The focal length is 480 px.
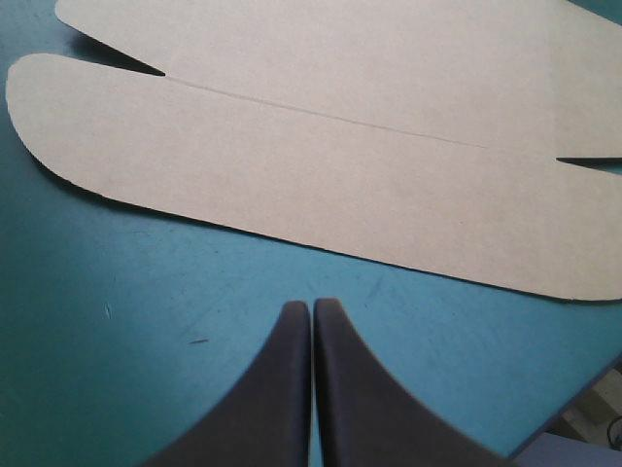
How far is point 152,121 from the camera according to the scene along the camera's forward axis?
12.89 inches

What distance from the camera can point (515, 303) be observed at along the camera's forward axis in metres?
0.29

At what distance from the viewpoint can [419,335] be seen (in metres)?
0.27

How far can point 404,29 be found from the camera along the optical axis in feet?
1.35

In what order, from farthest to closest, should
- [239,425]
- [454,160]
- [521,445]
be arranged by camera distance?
[454,160] > [521,445] > [239,425]

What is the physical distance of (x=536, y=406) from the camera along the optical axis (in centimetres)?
25.5

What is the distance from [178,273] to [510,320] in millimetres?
192

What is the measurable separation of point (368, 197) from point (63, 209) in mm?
186

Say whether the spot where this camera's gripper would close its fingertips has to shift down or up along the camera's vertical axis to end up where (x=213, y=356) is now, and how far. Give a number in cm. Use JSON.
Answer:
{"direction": "down", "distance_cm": 4.5}

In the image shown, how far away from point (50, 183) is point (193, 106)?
10.5cm

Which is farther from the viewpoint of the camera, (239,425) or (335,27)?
(335,27)

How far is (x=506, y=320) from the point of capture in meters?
0.28

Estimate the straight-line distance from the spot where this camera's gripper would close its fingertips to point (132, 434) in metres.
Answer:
0.16

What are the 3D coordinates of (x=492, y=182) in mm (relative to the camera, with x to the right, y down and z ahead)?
(127, -19, 332)

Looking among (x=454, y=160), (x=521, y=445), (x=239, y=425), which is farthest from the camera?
(x=454, y=160)

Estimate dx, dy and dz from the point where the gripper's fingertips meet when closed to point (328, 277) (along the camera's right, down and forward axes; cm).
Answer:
(1.1, 0.8, 16.1)

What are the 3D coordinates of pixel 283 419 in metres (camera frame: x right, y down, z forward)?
(-0.003, 0.030, 0.069)

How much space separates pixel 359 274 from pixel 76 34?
0.920 feet

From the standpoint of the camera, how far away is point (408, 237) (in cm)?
30.1

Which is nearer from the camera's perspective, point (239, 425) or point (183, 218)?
point (239, 425)

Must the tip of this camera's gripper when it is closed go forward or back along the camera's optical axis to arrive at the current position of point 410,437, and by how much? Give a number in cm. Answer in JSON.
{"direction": "back", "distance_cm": 5.7}

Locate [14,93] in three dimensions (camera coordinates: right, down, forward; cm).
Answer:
(-19.6, -7.8, 32.6)

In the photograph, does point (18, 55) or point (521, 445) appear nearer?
point (521, 445)

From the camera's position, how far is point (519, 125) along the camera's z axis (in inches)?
14.37

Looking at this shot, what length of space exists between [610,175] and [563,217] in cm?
6.1

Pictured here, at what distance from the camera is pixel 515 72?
39.7 cm

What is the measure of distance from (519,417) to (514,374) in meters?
0.02
